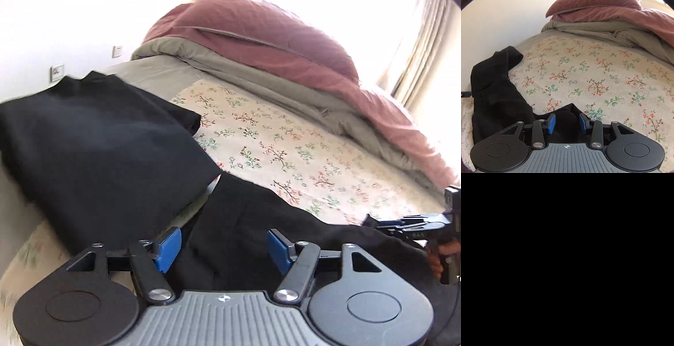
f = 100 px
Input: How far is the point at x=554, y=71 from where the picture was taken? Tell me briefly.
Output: The range from the camera to the point at x=554, y=71 is 29.0 centimetres.
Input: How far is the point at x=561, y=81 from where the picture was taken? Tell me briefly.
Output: The range from the camera to the point at x=561, y=81 is 25.5 centimetres.
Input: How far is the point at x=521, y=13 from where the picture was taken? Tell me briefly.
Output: The range from the camera to the point at x=521, y=13 is 89.1 centimetres.
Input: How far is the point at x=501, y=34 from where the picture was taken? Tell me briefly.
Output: The range from the camera to the point at x=501, y=34 is 89.8 centimetres.
